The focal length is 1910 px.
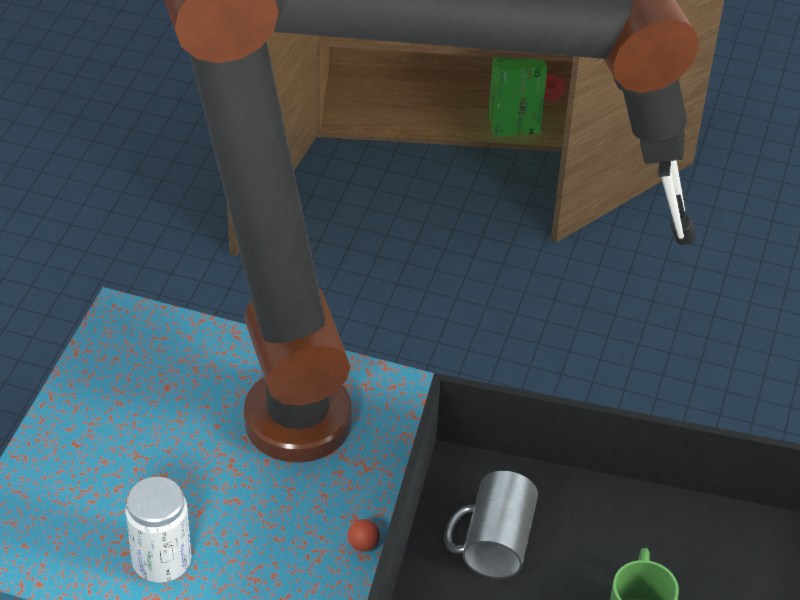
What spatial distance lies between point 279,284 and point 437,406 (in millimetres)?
300

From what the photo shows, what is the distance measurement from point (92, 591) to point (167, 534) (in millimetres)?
137

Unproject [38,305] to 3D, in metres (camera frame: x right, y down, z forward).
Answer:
(-0.655, 0.010, 3.454)

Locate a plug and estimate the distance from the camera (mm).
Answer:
(686, 230), 2405 mm

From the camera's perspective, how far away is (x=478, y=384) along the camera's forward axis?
2.369 meters

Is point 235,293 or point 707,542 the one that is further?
point 235,293

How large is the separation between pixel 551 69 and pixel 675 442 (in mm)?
1682

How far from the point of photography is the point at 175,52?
3.958 metres

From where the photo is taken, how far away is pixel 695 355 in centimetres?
341.7

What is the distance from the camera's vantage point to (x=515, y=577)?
2312 millimetres

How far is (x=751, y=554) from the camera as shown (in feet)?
7.697

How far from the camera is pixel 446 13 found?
2.037 meters

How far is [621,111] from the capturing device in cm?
347.2

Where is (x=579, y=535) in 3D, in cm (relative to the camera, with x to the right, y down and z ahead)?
(22.2, 29.1, 235.8)

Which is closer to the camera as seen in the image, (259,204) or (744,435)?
(259,204)

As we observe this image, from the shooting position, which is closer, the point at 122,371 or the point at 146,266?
the point at 122,371

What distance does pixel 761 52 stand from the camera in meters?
4.014

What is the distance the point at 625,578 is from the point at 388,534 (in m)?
0.289
